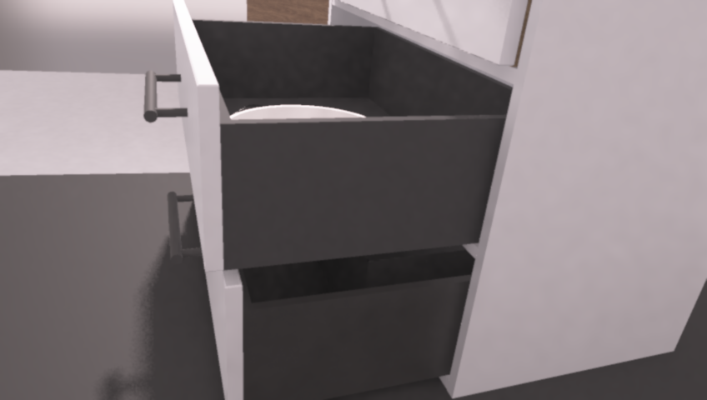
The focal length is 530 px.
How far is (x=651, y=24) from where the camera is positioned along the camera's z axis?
1.200 feet

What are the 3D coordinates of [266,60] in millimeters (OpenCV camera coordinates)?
(-119, -191, 723)

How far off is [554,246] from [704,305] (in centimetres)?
35.6

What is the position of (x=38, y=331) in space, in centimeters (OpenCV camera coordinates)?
(-30.4, 12.7, 51.0)

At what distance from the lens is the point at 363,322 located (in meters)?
0.426

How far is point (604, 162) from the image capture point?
16.13 inches

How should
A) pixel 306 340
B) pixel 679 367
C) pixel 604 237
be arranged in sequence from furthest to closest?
pixel 679 367 > pixel 604 237 > pixel 306 340

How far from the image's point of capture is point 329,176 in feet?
1.172

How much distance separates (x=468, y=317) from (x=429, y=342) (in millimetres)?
45

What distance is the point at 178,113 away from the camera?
0.452 meters

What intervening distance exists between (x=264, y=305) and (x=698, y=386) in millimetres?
438

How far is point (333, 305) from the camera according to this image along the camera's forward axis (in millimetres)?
408

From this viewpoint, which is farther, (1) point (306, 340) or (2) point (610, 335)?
(2) point (610, 335)

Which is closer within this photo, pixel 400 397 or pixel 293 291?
pixel 400 397

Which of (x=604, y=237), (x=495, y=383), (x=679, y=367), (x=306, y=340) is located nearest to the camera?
(x=306, y=340)

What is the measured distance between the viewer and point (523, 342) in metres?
0.475

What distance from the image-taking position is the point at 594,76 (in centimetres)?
37.0

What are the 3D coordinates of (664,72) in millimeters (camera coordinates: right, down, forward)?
(229, -94, 389)

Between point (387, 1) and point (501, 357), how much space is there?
1.176 ft

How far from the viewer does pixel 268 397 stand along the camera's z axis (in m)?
0.429

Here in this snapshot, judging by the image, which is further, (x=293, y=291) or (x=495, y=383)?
(x=293, y=291)

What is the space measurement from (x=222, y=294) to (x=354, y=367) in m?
0.133

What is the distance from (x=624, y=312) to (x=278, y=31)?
0.533 metres
